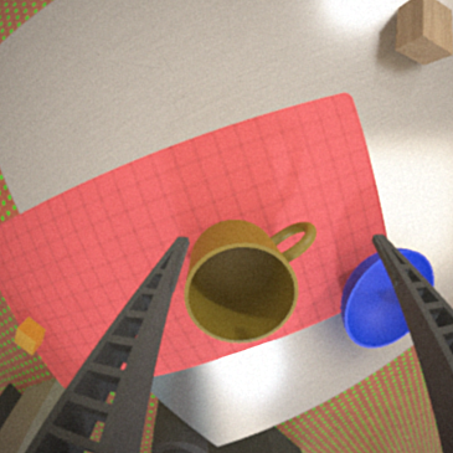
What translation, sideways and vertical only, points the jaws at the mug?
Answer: 2.9 cm to the left and 11.8 cm down in the gripper's own frame.
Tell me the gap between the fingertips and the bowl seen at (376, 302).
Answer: Around 23.8 cm, I'd say.
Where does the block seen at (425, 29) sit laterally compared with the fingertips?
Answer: Probably 16.2 cm to the right.
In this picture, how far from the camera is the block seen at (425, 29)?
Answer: I'd say 22.0 cm.
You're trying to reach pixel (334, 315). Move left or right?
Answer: Right!
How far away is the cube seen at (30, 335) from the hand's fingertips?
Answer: Approximately 32.4 cm.
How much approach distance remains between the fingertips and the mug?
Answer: Estimated 8.4 cm.
